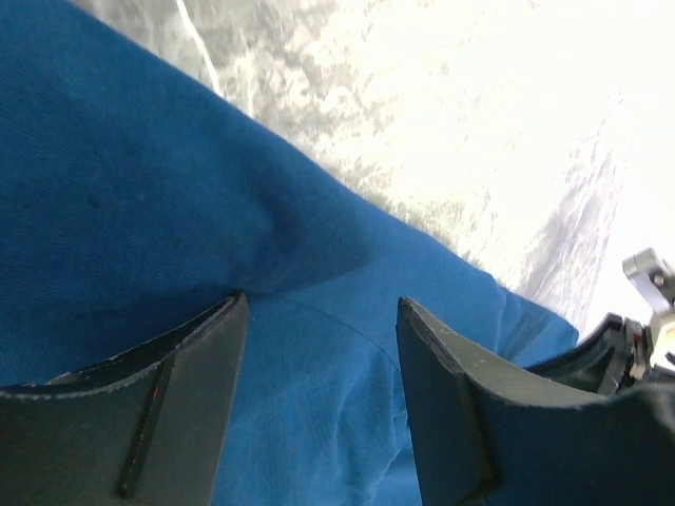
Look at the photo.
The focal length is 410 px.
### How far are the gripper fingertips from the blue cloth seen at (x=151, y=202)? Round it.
Roughly 7cm.

